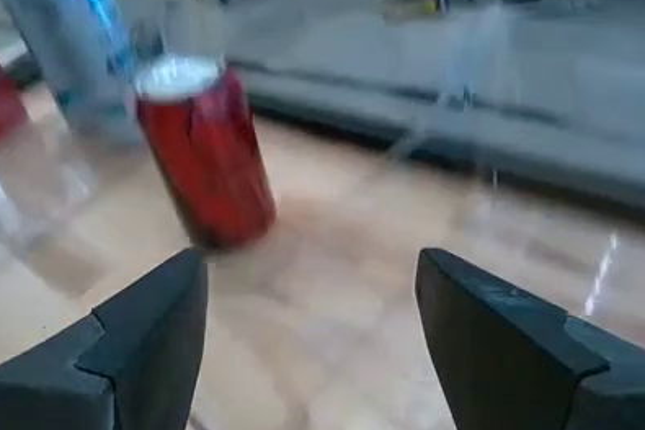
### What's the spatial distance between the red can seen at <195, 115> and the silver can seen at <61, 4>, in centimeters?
around 19.7 centimeters

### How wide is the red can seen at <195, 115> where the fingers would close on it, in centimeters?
around 5.9 centimeters

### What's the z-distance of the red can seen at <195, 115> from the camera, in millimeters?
around 291 millimeters

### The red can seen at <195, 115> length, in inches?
around 4.9 inches

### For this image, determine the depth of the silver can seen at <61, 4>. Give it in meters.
around 0.411 meters

